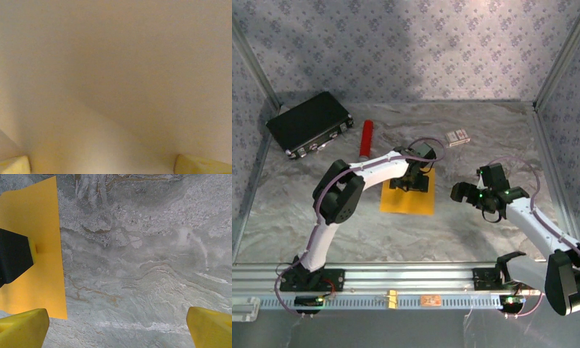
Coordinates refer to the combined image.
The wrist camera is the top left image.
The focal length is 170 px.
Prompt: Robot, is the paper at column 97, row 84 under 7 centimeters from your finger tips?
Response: Yes

